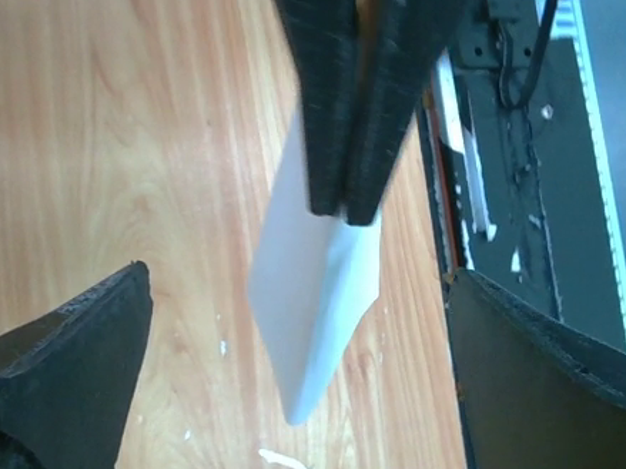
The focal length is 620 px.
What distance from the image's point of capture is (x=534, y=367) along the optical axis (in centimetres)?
9.0

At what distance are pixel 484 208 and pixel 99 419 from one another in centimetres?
32.8

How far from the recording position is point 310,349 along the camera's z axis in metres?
0.16

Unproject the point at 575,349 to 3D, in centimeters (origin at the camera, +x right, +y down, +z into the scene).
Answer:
(4.1, 1.8, 9.6)

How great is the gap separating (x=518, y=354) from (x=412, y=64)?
47mm

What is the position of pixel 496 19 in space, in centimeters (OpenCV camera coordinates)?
(12.1, -14.2, 40.0)

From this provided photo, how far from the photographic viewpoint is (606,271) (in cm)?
42.4

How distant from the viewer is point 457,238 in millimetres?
389

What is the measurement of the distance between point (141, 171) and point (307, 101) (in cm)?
23.4

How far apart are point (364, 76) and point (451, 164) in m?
0.30

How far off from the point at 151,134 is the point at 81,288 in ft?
0.28

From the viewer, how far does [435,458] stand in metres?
0.37

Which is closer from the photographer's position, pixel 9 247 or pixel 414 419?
pixel 9 247

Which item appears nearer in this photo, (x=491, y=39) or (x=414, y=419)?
(x=414, y=419)

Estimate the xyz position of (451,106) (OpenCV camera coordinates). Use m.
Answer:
(0.089, -0.083, 0.393)

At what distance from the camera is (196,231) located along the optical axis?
1.069ft

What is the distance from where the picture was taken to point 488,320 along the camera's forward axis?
0.366 feet

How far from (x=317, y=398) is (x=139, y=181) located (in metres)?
0.19

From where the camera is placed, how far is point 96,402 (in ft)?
0.33

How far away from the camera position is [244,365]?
328 millimetres

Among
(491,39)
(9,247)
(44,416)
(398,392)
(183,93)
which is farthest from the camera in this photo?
(491,39)

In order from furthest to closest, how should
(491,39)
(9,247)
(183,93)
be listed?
(491,39), (183,93), (9,247)

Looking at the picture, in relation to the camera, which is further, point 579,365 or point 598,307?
point 598,307
